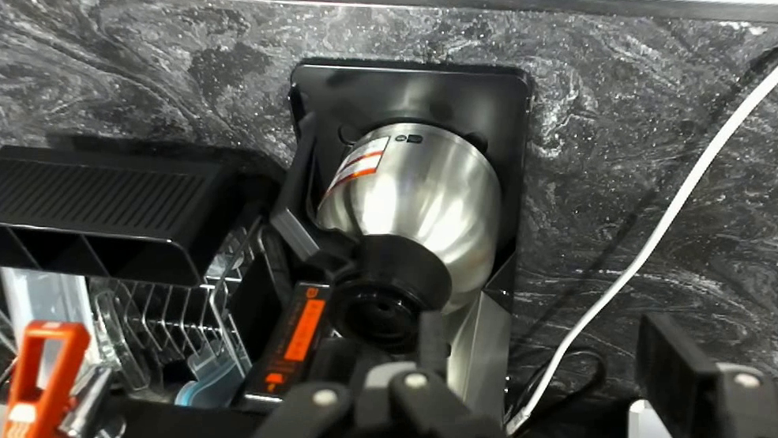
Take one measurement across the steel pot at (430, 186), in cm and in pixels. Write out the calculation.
True size ≈ 15.6 cm
Edges: (349, 155), (493, 250)
Size in the image = sqrt((493 - 349)^2 + (250 - 155)^2) = 173 px
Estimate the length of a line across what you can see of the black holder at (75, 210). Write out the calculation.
True size ≈ 12.4 cm
Edges: (78, 274), (89, 152)
Size in the image = sqrt((89 - 78)^2 + (274 - 152)^2) = 122 px
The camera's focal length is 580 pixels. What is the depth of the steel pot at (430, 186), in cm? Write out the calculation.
Distance = focal length * true size / size in the image = 580 * 15.6 / 173 = 52.3 cm
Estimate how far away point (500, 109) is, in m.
0.519
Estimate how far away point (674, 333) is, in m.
0.149
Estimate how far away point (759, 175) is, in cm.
53.2
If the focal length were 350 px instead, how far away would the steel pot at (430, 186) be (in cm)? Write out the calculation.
Distance = focal length * true size / size in the image = 350 * 15.6 / 173 = 31.6 cm
